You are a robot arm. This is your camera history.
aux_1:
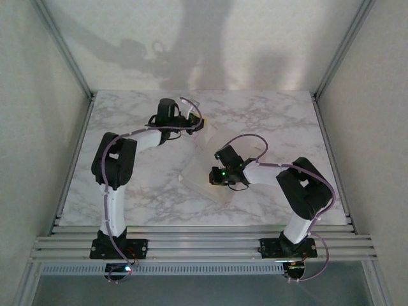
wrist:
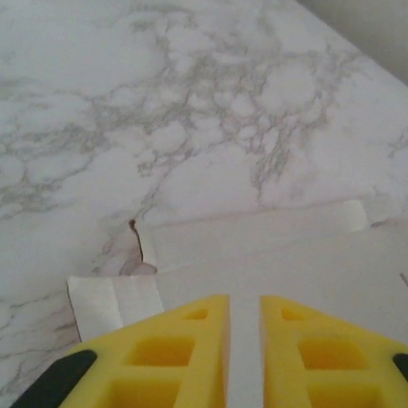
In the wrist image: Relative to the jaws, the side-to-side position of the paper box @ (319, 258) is 5.5 cm right.
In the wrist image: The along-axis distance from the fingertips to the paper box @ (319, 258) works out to 15.6 cm.
